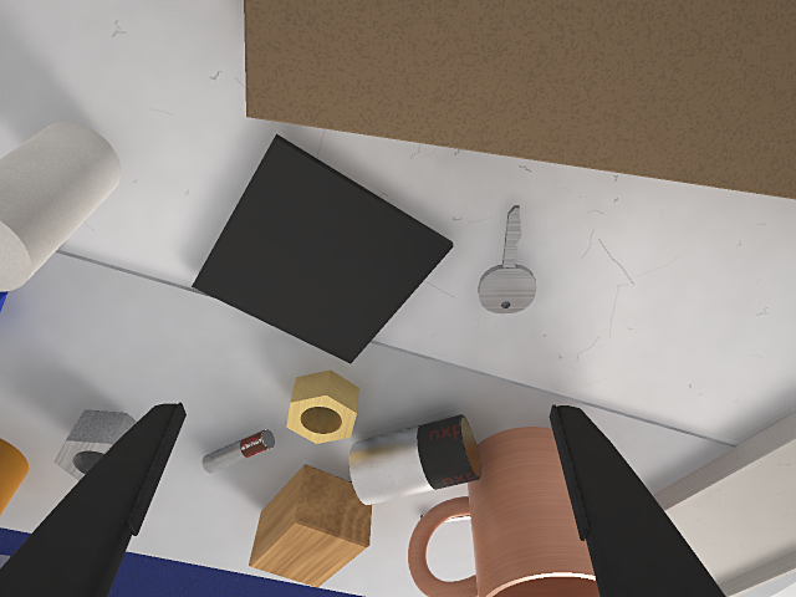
What advance is still needed to bring the fingertips level with the cylinder near 50,194 (inches)? Just the number.
Answer: 2.6
Determine how far the end effector tips are from the battery near 414,460. [inches] Just the number.
Answer: 5.9
Find the depth of the key. [inches] Just the number.
Answer: 9.1
Determine if the end effector, advanced 9.8 inches along its pointing direction, would still be short of the spot at pixel 401,172.
Answer: no
What is the current distance between the fingertips and the nut near 322,418 (inches)? Just the number.
Answer: 6.3
